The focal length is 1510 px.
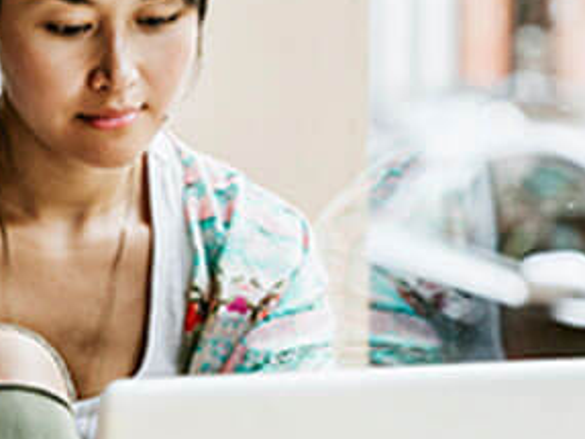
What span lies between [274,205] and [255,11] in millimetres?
294

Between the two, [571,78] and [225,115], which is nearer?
[225,115]

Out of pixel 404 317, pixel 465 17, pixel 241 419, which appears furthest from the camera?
pixel 465 17

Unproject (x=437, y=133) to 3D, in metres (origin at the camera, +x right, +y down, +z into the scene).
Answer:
(0.19, -0.11, 2.00)

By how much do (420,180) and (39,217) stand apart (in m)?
0.75

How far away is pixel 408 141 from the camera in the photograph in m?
1.92

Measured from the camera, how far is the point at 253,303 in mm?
1317

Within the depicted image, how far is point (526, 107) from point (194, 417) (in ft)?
4.31

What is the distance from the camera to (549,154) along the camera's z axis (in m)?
2.03

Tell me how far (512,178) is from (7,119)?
882 mm

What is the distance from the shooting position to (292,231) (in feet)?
4.55

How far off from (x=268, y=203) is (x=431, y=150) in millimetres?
601

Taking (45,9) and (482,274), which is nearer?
(45,9)

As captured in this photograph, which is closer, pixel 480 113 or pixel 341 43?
pixel 341 43

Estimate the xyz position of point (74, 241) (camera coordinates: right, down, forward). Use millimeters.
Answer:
(-185, 19, 1279)

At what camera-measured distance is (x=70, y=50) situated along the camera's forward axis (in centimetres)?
119

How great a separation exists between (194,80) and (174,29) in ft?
0.39

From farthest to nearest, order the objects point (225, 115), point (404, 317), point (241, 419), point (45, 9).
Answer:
point (404, 317) > point (225, 115) > point (45, 9) > point (241, 419)

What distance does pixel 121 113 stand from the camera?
122 centimetres

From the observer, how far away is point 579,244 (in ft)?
6.39

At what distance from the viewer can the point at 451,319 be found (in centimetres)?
182

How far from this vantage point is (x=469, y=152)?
1.98 m

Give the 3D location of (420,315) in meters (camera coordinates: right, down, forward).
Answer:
(0.15, 0.11, 1.81)
